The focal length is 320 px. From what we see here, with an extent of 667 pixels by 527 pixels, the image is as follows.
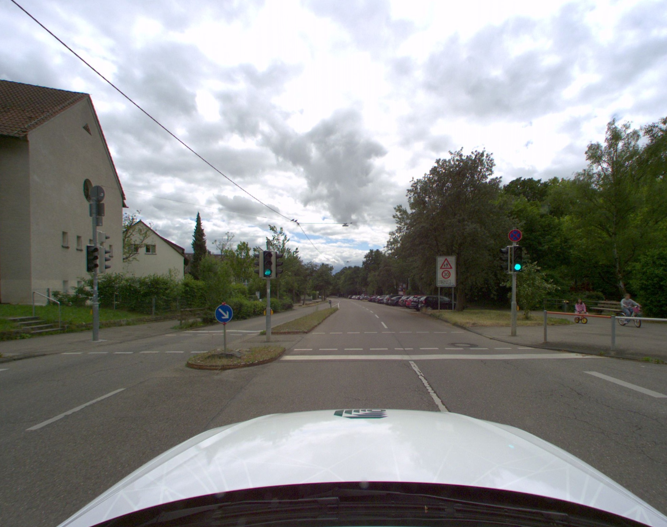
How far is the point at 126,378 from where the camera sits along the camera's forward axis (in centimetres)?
618

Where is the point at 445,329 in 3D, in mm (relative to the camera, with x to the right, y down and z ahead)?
(4856, 2815, 13140)

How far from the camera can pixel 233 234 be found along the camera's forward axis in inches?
1999

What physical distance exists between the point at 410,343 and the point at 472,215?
12.1m

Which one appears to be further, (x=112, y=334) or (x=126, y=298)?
(x=126, y=298)

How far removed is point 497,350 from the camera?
8049 mm

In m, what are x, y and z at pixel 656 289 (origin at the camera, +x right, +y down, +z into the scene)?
(15.55, 1.20, 14.11)

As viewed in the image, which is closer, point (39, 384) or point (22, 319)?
point (39, 384)

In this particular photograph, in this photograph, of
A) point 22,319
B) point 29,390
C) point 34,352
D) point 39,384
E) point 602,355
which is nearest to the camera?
point 29,390

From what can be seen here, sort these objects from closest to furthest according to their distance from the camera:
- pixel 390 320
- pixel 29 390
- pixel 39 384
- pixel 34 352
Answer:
pixel 29 390 < pixel 39 384 < pixel 34 352 < pixel 390 320

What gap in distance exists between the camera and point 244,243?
49335 mm

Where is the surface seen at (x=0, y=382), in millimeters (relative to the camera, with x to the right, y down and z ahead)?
(-6065, 2178, 6137)

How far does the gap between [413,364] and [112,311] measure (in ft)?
54.2

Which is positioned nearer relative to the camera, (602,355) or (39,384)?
(39,384)

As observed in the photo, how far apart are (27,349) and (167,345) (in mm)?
3397

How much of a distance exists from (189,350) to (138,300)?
11.0m

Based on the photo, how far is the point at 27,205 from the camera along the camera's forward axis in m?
17.3

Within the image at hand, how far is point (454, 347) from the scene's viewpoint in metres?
8.51

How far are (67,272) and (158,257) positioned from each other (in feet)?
88.5

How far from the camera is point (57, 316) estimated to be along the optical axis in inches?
527

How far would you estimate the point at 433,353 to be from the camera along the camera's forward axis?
772cm

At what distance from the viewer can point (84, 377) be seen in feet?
20.6

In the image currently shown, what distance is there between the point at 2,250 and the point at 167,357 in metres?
15.1
